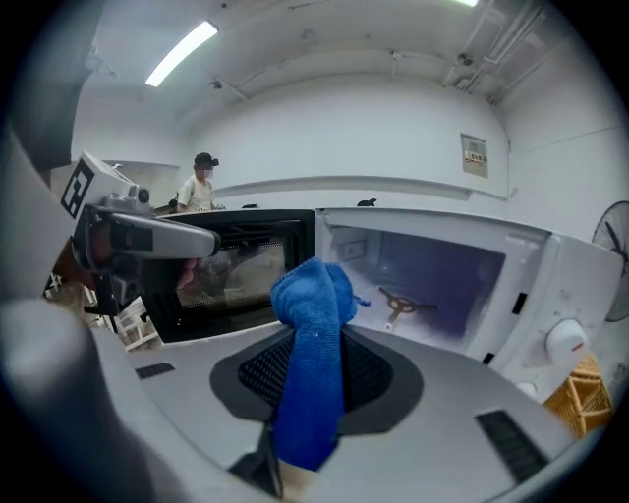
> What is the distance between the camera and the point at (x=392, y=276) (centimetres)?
43.3 centimetres
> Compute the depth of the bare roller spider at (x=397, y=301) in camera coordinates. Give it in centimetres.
32.5 centimetres
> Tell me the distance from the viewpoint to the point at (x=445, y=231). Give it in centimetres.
13.2 centimetres
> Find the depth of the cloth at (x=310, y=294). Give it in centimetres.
10.6 centimetres
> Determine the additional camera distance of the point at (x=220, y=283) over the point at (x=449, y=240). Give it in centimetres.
11.5 centimetres
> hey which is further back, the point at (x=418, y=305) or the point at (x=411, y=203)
The point at (x=411, y=203)
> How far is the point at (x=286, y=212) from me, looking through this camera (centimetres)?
25.9 centimetres
